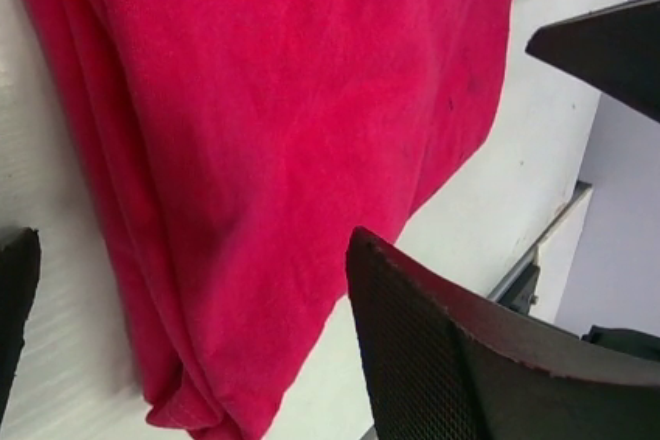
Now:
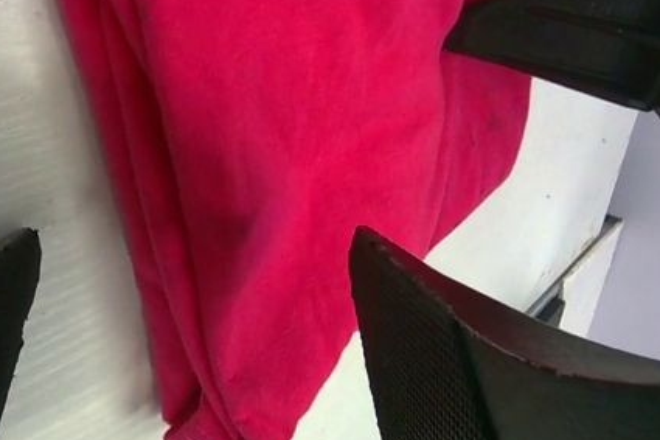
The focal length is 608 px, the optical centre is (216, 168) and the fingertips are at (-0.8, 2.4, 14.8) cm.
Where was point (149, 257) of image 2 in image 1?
[122, 231]
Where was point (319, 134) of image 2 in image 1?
[294, 96]
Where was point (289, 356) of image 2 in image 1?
[272, 328]
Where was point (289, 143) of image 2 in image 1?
[262, 106]
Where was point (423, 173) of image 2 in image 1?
[402, 137]
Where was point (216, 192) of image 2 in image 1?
[188, 158]
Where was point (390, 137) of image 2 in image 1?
[369, 99]
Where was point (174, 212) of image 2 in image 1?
[145, 181]
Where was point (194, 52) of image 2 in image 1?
[157, 7]
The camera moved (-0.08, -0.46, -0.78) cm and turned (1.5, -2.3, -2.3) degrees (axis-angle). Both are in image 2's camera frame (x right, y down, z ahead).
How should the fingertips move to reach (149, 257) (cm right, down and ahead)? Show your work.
In image 1: (122, 231)
Lens distortion: small
Corrected for the turn = (122, 231) rotated by (-1.5, 2.3, 2.3) degrees = (144, 243)
Shift in y = 243 - 257 = -14 px
Pixels from centre = 243 - 168 = 75 px
Depth = (focal length * move down - pixels from centre * move ahead) / shift = (608 * (-0.46) - 75 * (-0.78)) / (-14) = (-279.68 - (-58.5)) / (-14) = -221.18 / (-14) = 15.8 cm
Right of the camera = (x - centre x) * depth / focal length = (149 - 216) * 15.8 / 608 = -1.7 cm
Down from the camera = (y - centre y) * depth / focal length = (257 - 168) * 15.8 / 608 = 2.3 cm
Offset = (right, down, depth) - fingertips = (-1.7, 2.3, 15.8) - (-0.8, 2.4, 14.8) = (-0.9, -0.1, 1.0) cm
Is that point where the fingertips would close? maybe
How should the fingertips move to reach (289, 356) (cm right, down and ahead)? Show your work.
In image 1: (272, 328)
Lens distortion: small
Corrected for the turn = (272, 328) rotated by (-1.5, 2.3, 2.3) degrees = (290, 349)
Shift in y = 349 - 356 = -7 px, too small to triangulate
Estimated depth ~ 18.4 cm
Right of the camera = (x - centre x) * depth / focal length = (289 - 216) * 18.4 / 608 = 2.2 cm
Down from the camera = (y - centre y) * depth / focal length = (356 - 168) * 18.4 / 608 = 5.7 cm
Offset = (right, down, depth) - fingertips = (2.2, 5.7, 18.4) - (-0.8, 2.4, 14.8) = (3.0, 3.3, 3.6) cm
Is that point where the fingertips would close? no
